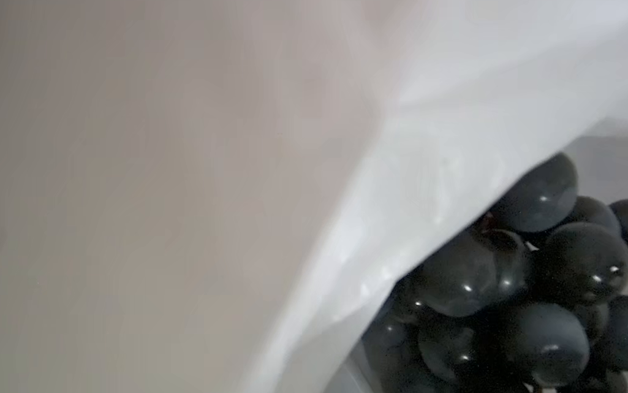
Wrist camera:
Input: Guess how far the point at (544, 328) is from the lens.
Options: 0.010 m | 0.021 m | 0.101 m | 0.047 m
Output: 0.101 m
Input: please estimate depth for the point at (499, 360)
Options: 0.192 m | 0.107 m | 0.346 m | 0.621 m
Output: 0.107 m
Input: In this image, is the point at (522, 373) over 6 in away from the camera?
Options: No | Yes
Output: No
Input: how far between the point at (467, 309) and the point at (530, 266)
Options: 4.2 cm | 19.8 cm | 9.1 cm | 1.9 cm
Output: 1.9 cm
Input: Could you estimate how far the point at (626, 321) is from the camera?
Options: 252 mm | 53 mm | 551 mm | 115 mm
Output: 115 mm
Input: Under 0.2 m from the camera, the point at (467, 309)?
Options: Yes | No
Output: Yes
